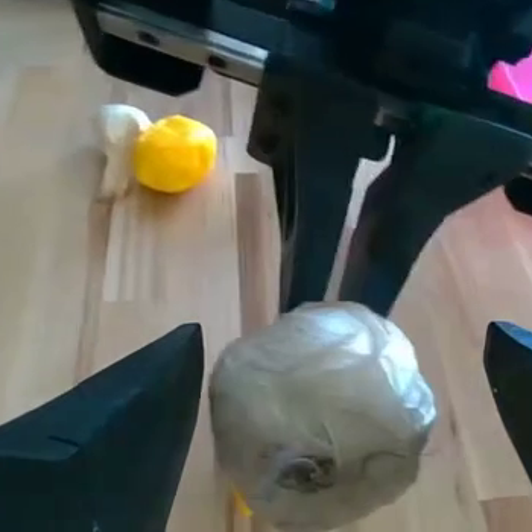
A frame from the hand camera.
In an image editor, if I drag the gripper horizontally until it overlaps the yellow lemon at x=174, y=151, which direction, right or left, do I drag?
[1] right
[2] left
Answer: 2
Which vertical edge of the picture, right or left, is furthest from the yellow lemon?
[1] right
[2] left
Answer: 1
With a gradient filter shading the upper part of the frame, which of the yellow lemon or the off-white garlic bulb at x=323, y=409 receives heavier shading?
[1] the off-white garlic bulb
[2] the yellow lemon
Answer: 2
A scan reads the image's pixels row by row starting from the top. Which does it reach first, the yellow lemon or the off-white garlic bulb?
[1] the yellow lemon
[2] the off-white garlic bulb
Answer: 1
